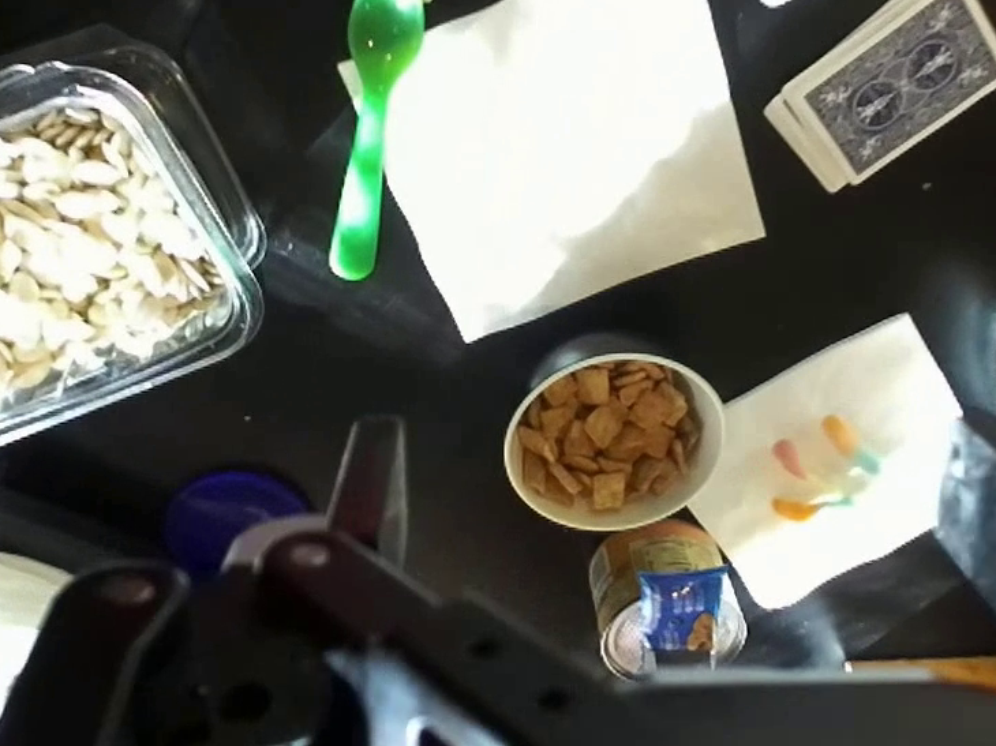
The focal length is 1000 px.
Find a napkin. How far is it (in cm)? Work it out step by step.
Position in the image: (565, 147)
Endpoints: (395, 197), (726, 78)
Span in pixels = sqrt((726 - 395)**2 + (197 - 78)**2) = 352 px
Real span ~ 16.7 cm
Distance from the camera = focal length * real span / span in pixels = 1000 * 16.7 / 352 = 47.4 cm
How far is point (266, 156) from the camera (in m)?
0.478
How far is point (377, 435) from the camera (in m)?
0.146
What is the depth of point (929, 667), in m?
0.697
